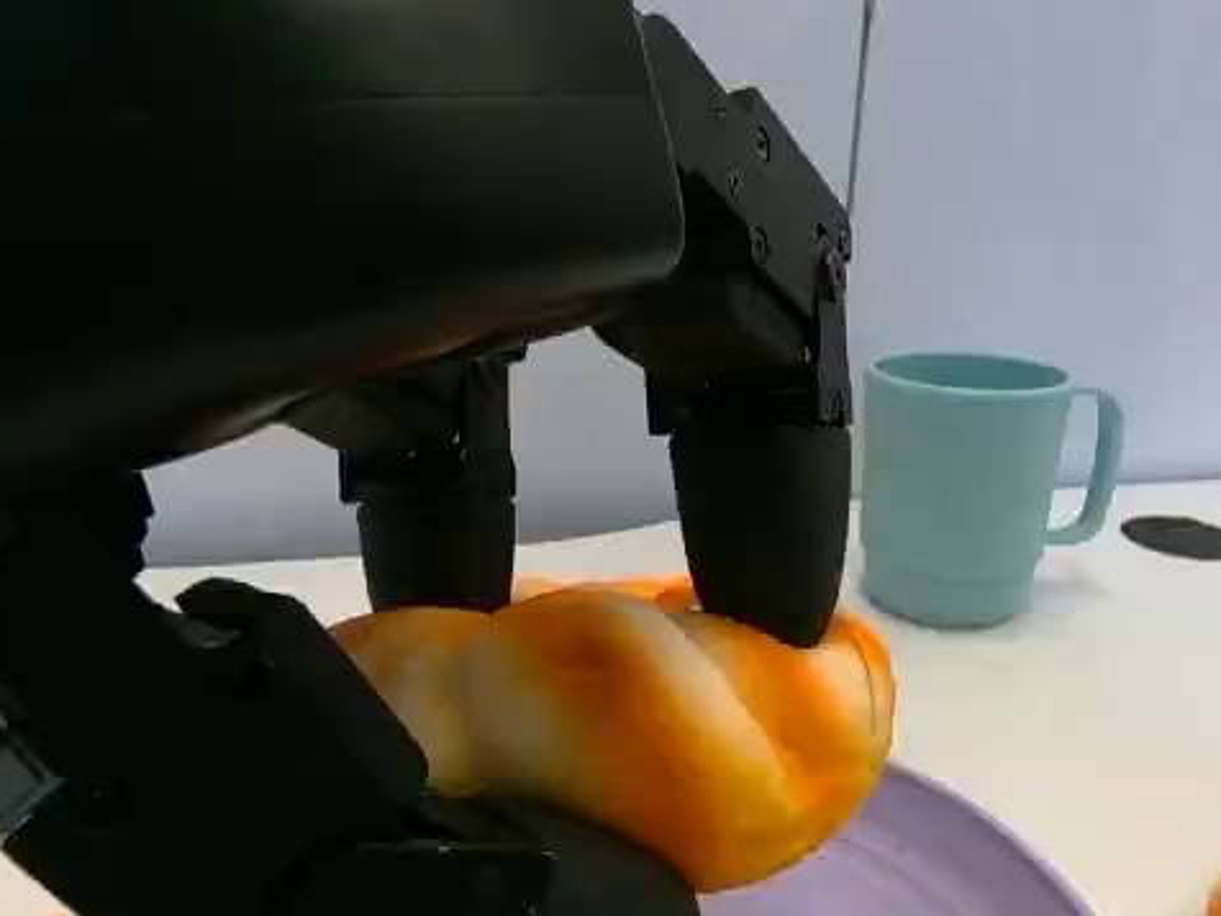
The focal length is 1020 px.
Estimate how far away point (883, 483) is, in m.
0.390
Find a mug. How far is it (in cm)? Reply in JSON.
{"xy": [968, 429], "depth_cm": 36.1}
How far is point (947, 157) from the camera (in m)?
0.472
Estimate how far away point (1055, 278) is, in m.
0.513
